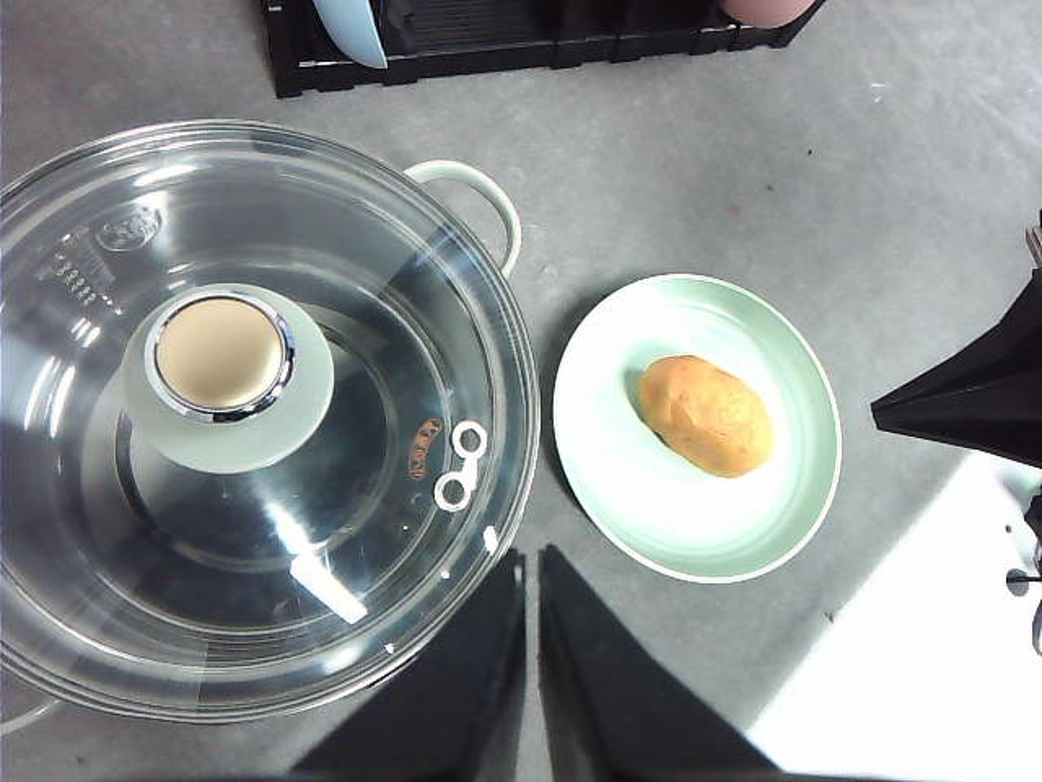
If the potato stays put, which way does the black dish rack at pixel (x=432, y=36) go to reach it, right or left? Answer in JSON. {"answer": "right"}
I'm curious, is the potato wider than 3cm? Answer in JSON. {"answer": true}
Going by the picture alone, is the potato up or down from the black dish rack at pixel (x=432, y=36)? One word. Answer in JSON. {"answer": "down"}
